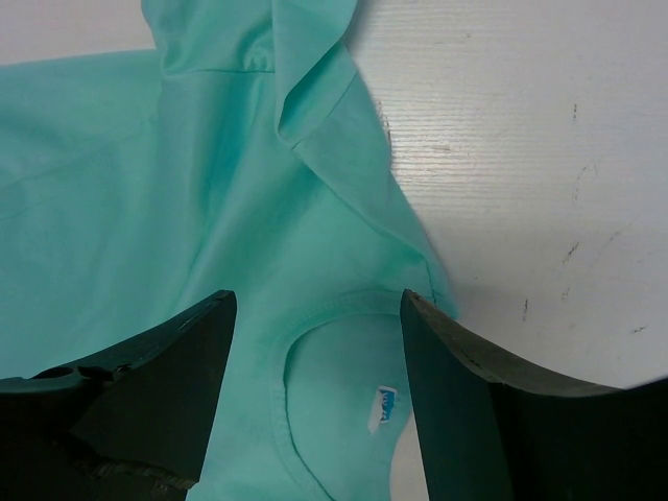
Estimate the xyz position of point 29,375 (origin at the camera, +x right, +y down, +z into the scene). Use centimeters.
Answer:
(-25.0, 9.7, 33.1)

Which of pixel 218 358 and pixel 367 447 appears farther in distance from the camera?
pixel 367 447

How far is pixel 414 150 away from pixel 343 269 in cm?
8.7

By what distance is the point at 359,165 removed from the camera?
0.747 ft

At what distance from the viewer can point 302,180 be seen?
25.3cm

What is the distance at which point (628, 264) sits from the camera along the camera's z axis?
0.772 ft

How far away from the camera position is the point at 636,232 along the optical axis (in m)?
0.232

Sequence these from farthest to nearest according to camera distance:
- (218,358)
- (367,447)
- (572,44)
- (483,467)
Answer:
1. (367,447)
2. (572,44)
3. (218,358)
4. (483,467)

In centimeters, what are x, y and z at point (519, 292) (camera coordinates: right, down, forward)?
(11.3, 2.2, 24.9)

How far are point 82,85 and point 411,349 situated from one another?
296mm

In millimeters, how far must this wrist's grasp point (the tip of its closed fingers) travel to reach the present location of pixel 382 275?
118

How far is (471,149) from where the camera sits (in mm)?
243

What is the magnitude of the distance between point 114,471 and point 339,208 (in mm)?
208

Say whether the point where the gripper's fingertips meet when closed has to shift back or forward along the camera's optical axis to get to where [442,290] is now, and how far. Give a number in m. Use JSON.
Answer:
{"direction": "forward", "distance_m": 0.094}

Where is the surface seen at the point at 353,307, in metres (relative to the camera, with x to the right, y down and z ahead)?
(0.012, 0.033, 0.269)

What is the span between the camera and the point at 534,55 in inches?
9.04

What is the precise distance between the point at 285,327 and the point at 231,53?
0.581ft

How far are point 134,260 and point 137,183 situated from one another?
0.056 m

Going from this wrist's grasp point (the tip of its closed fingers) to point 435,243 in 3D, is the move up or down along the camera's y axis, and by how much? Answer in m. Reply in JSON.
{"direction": "up", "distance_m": 0.025}

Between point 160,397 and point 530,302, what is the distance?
8.88 inches

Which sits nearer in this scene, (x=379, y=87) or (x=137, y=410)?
(x=137, y=410)

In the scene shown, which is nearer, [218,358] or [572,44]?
[218,358]

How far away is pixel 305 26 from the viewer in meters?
0.236

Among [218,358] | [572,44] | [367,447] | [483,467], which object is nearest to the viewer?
[483,467]

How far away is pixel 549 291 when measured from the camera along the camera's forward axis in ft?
0.806

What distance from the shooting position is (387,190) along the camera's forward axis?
0.236m

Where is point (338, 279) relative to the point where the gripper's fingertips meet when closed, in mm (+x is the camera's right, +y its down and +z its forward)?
(9, -2, 119)
